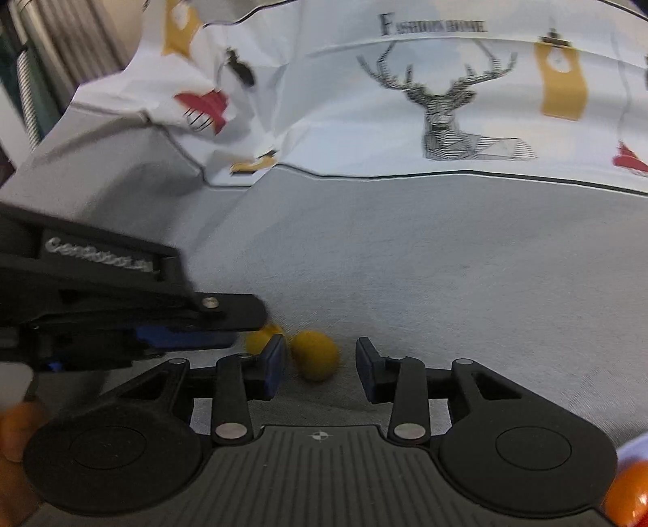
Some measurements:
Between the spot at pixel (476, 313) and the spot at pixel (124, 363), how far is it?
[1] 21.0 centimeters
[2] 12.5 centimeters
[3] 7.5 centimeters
[1] 21.0 centimeters
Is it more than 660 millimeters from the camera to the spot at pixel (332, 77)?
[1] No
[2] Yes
[1] No
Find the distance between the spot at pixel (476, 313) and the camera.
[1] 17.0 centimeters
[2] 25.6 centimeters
[1] 17.0 centimeters
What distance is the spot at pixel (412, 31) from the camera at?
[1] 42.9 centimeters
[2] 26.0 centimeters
[2] 26.0 centimeters
